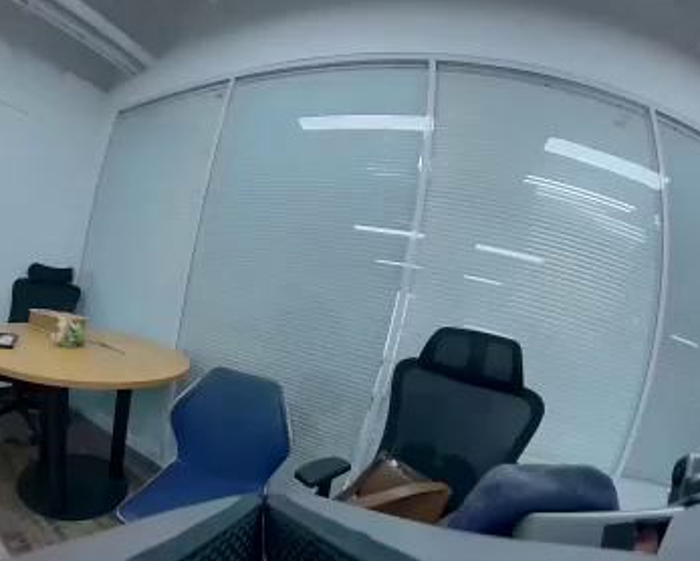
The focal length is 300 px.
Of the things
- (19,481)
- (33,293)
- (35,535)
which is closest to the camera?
(35,535)

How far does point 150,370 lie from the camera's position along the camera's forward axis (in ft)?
2.96

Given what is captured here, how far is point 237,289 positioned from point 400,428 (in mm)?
960

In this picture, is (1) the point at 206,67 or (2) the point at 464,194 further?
(1) the point at 206,67

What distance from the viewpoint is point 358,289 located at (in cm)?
130.2

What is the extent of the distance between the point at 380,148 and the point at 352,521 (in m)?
1.48

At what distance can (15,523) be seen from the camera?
17.64 inches

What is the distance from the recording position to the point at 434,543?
0.207 ft

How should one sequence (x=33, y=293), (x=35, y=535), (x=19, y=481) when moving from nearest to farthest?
(x=35, y=535), (x=19, y=481), (x=33, y=293)

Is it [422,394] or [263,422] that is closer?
[263,422]

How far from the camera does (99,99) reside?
72.20 inches

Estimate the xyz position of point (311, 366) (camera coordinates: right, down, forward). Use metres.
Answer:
(-0.156, 0.367, 1.276)

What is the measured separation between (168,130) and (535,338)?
89.12 inches

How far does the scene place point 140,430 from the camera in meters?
1.37

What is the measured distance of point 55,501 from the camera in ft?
2.04

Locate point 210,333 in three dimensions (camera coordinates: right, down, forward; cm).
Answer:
(-68.6, 25.4, 139.0)

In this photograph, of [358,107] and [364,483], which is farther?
[358,107]

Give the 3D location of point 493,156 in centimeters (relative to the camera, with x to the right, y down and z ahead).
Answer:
(61.2, -52.6, 130.6)

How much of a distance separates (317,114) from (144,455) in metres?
2.14

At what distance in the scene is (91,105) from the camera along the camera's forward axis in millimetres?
1774

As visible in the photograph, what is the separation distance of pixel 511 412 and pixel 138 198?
2218 millimetres

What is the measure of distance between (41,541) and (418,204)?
203.2 cm

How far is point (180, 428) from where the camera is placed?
862 millimetres
